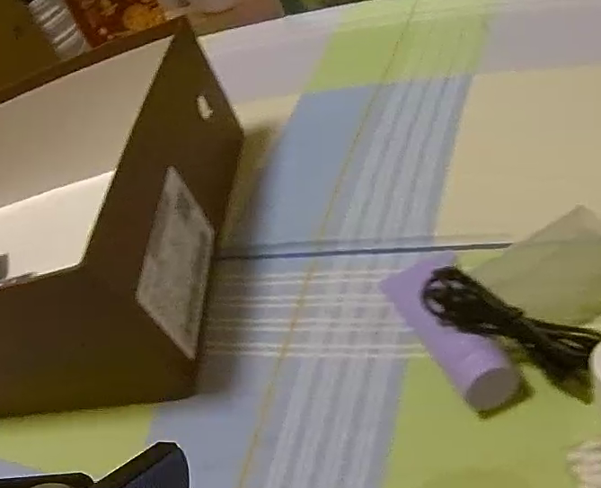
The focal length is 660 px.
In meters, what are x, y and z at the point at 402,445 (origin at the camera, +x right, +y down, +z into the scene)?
(0.048, 0.097, 0.310)

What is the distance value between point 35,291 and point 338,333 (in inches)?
6.52

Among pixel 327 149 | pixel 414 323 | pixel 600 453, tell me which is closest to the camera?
pixel 600 453

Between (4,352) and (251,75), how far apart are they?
0.35 m

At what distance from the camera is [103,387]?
1.244 feet

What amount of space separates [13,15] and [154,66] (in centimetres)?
112.1

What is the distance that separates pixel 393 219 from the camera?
41.6cm

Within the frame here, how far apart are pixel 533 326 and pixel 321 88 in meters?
0.32

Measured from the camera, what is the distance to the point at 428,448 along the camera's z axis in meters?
0.30

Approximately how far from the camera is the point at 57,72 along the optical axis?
1.656 ft

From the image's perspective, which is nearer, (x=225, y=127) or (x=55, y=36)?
(x=225, y=127)

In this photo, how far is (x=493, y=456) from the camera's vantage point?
287 millimetres

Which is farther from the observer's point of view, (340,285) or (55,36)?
(55,36)

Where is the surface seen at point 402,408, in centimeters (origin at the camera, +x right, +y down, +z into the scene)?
(5.0, 8.2, 32.4)

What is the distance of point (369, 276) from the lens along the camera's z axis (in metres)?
0.39

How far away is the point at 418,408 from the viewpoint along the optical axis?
0.32m

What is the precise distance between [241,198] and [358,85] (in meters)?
0.14

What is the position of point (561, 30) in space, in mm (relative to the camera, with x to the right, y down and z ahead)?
(204, -176, 494)

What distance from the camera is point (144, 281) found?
1.153 feet

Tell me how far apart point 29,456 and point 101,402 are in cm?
6.7

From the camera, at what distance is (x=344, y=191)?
1.479 feet

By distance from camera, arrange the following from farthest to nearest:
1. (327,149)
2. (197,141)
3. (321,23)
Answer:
(321,23), (327,149), (197,141)
